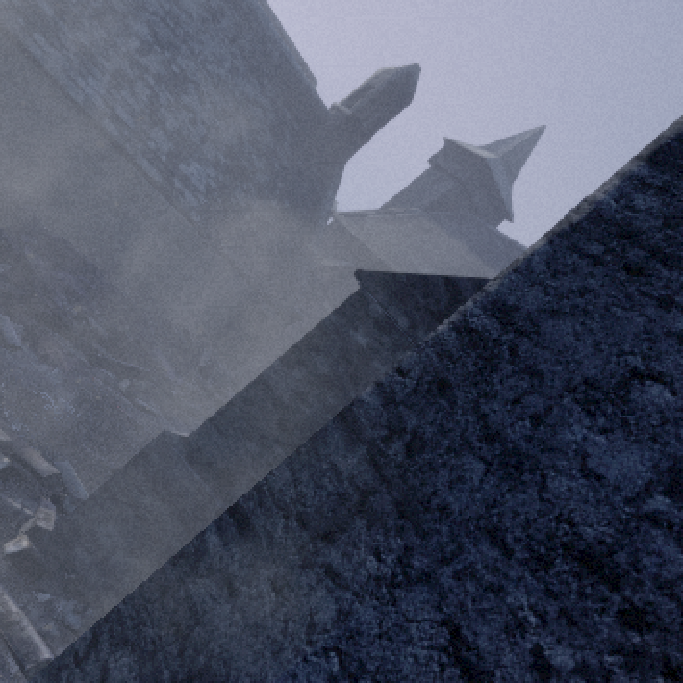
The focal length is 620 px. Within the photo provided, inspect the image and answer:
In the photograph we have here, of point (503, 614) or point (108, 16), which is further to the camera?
point (108, 16)

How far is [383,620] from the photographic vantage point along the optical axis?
1922mm

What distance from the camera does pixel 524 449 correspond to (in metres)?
2.02

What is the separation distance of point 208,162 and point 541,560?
19862mm

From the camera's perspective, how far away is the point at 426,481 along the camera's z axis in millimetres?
2172

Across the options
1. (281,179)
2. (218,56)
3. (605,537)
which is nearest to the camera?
(605,537)

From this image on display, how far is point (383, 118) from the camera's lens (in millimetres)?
26027

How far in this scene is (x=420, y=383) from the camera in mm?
2500

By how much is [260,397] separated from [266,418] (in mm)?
225

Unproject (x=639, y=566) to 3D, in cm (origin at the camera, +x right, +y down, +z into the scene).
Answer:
(84, 63, 156)

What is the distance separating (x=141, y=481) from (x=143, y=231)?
45.4ft

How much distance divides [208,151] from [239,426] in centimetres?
1558

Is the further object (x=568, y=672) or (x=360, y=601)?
(x=360, y=601)

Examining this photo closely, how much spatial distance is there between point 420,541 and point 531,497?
0.42 meters

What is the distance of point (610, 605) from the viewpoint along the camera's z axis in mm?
1540

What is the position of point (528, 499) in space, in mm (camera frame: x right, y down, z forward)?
(609, 516, 1892)

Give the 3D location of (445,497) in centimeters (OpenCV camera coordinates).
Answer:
(37, 55, 208)

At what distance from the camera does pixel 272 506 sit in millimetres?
2540

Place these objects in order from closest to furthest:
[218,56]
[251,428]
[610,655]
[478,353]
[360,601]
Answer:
1. [610,655]
2. [360,601]
3. [478,353]
4. [251,428]
5. [218,56]

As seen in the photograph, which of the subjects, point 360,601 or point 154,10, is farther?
point 154,10

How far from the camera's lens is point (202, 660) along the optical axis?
2247mm

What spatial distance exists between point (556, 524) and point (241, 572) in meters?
1.27

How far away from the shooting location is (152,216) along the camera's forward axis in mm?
19031
